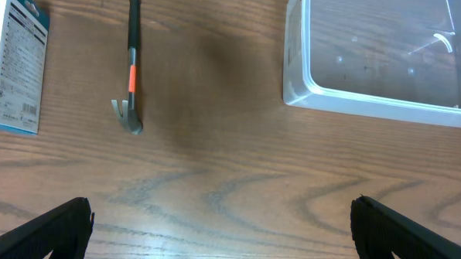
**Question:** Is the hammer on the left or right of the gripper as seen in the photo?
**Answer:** Easy: left.

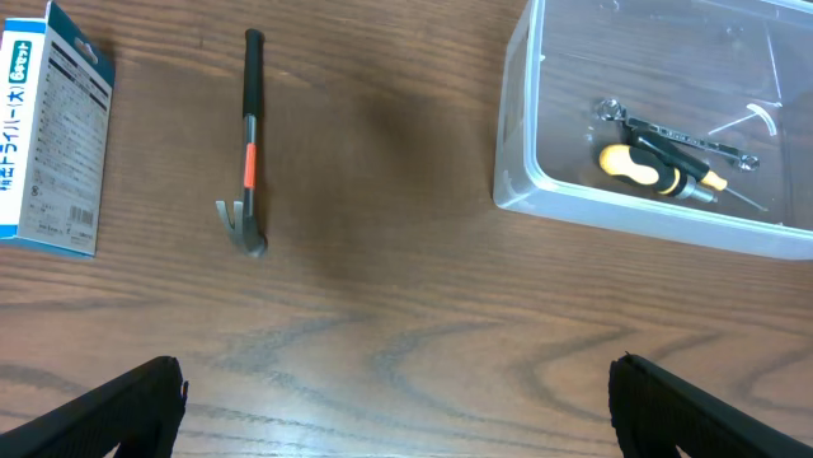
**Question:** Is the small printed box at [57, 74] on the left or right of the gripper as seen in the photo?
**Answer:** Easy: left.

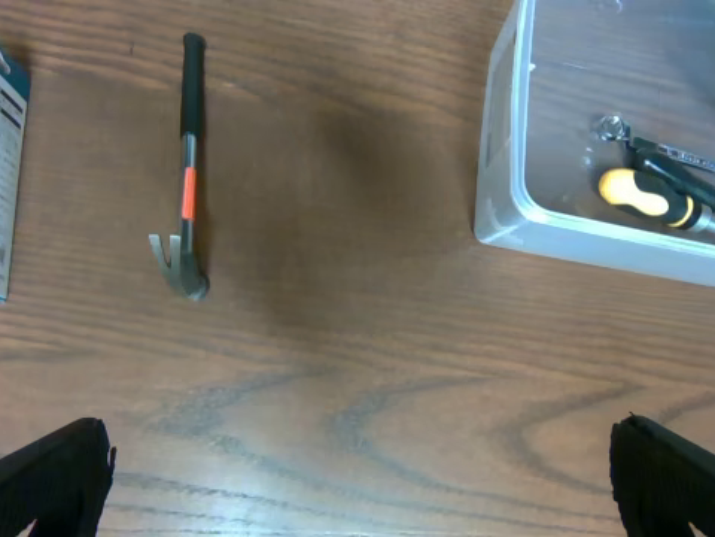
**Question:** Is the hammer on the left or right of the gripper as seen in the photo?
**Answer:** Easy: left.

